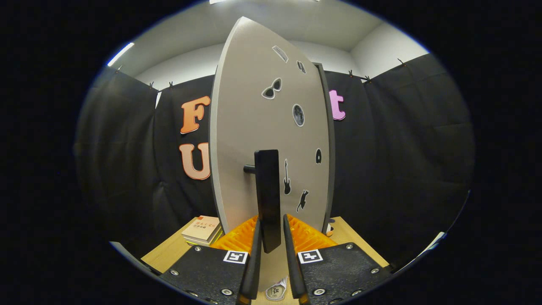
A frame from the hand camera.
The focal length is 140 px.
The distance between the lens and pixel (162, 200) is 83.3 cm.
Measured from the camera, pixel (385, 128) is 85.3 cm away.
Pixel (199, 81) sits 91.1 cm from the camera.
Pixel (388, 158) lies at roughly 83.9 cm from the camera.
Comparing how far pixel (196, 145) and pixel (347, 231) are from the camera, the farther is pixel (196, 145).
